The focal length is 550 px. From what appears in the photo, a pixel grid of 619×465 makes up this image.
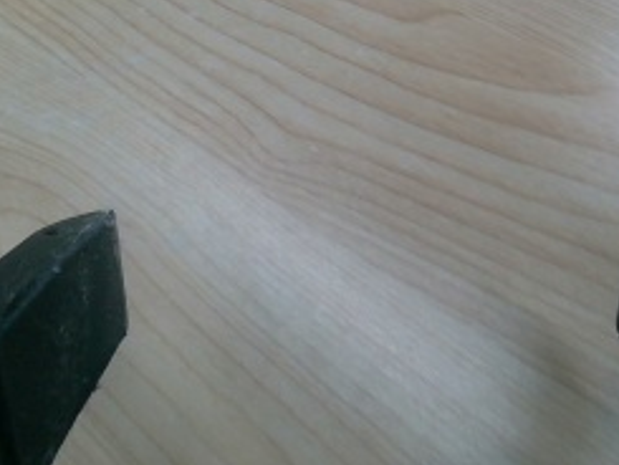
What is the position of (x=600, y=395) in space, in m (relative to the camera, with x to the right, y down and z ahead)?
(0.058, 0.033, 0.109)

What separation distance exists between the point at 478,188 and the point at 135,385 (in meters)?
0.090

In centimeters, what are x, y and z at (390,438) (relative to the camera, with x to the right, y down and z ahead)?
(1.6, 4.0, 10.8)

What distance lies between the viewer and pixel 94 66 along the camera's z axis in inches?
6.31

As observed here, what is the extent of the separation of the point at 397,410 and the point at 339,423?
0.46 inches

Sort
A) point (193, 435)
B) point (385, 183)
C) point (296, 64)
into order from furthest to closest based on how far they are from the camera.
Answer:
1. point (296, 64)
2. point (385, 183)
3. point (193, 435)

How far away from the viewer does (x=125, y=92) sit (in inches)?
6.09

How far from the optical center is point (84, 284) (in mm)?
82

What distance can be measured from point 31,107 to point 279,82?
7.0 cm

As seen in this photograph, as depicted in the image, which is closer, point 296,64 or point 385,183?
point 385,183

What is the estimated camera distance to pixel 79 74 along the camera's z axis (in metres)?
0.159

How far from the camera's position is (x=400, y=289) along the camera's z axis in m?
0.122

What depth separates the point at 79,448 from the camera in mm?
111

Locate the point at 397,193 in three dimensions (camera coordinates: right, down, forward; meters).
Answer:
(0.022, -0.010, 0.134)

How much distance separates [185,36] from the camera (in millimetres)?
164

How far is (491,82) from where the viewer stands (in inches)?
5.87

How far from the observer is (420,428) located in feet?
0.356

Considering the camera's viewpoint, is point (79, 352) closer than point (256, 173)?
Yes

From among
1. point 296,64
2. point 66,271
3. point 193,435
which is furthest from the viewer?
point 296,64

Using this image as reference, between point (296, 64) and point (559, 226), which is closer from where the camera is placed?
point (559, 226)

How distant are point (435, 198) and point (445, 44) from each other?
5.4 cm

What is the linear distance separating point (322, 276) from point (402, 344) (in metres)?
0.023

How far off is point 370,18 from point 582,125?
0.226ft
